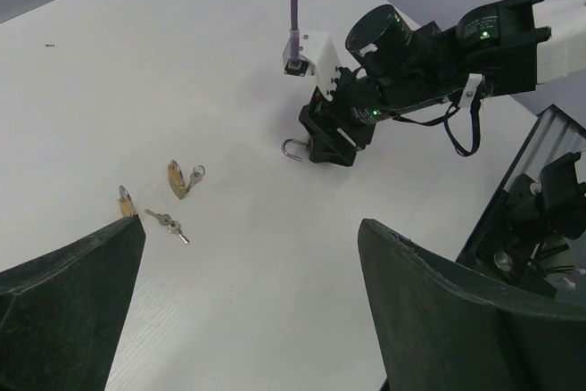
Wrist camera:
<question>gripper pushed 100 mm where it points... still short of the key at <173, 228>?
[A] Yes
[B] No</question>
<answer>A</answer>
<question>What's the left-right separation from the fingertips to the key at <173, 228>?
[A] left by 107 mm
[B] right by 107 mm</question>
<answer>A</answer>
